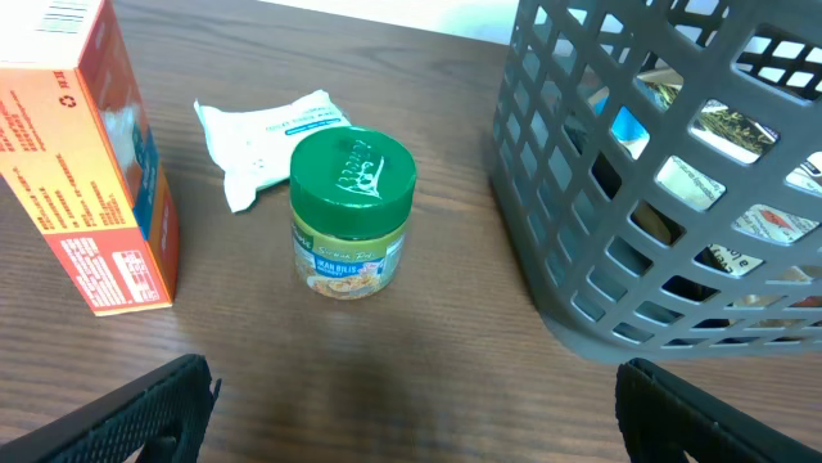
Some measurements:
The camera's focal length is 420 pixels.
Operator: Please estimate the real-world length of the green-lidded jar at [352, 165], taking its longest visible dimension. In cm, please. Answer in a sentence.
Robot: In the real world, the longest dimension of the green-lidded jar at [352, 165] is about 9.9 cm.
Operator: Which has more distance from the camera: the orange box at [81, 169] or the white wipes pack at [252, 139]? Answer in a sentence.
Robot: Between the orange box at [81, 169] and the white wipes pack at [252, 139], the one that lies farther from the camera is the white wipes pack.
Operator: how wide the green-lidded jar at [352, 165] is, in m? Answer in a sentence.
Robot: From the image, the width of the green-lidded jar at [352, 165] is estimated at 0.060 m.
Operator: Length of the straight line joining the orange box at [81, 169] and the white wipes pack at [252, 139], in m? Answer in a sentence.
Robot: The vector from the orange box at [81, 169] to the white wipes pack at [252, 139] has a length of 0.135 m.
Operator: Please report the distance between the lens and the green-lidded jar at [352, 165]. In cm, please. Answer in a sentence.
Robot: The camera is separated from the green-lidded jar at [352, 165] by 21.5 cm.
